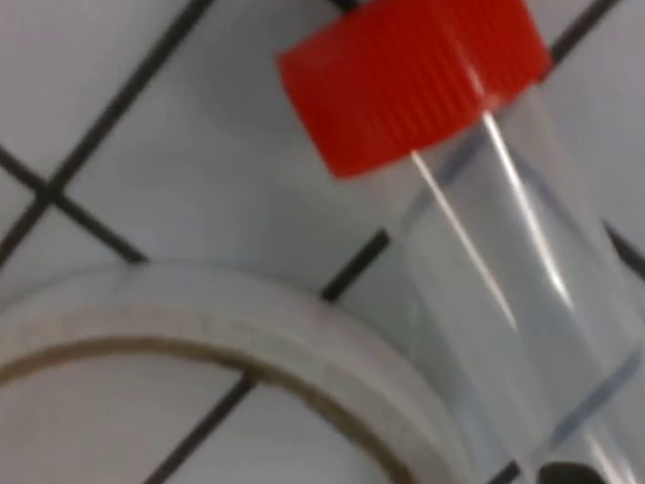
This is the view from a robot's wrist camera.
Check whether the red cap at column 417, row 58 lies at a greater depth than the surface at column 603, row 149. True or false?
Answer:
false
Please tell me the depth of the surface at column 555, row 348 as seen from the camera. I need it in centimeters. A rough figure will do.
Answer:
~13cm
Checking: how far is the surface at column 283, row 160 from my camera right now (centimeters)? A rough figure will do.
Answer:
~13cm
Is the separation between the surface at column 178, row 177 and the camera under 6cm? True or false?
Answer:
false
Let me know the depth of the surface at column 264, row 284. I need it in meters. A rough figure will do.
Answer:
~0.13m
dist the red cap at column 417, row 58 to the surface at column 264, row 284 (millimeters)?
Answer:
~46mm
